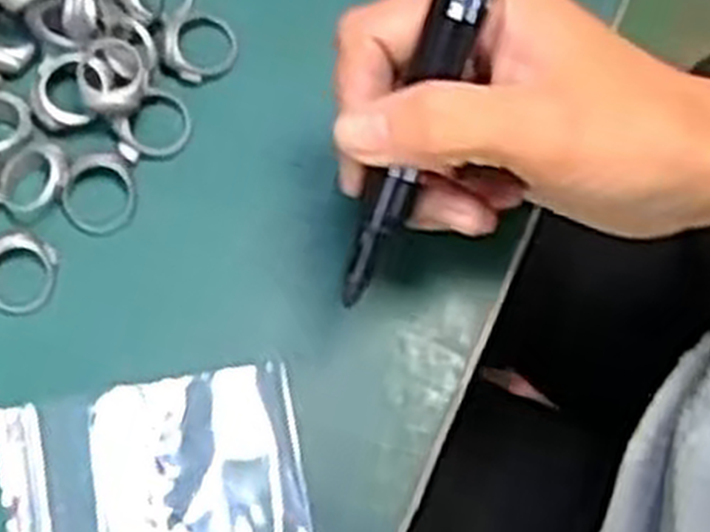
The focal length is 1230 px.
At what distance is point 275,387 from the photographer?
0.36 m

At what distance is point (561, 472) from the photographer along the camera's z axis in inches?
22.60

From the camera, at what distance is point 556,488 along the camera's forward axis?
569 millimetres

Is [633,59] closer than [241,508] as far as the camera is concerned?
Yes

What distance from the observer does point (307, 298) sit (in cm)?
36.7

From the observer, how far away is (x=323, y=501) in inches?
13.93

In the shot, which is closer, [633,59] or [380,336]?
[633,59]

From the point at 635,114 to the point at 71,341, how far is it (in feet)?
0.56

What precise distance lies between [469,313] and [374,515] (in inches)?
2.55

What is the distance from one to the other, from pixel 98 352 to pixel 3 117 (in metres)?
0.08

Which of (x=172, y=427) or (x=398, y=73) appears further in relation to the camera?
(x=172, y=427)

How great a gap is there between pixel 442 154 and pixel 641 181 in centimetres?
5.1

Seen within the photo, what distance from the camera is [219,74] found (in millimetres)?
381

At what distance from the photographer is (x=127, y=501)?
0.35m

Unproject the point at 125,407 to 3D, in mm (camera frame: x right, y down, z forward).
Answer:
(-66, 41, 357)

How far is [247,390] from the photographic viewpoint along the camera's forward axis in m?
0.36

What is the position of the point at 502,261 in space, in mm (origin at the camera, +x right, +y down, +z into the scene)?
(44, -2, 371)

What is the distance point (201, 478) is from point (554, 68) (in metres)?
0.15

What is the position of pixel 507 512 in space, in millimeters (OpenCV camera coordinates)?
(67, 109, 561)

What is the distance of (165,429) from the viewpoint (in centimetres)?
35.7

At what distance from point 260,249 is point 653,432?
18.7cm
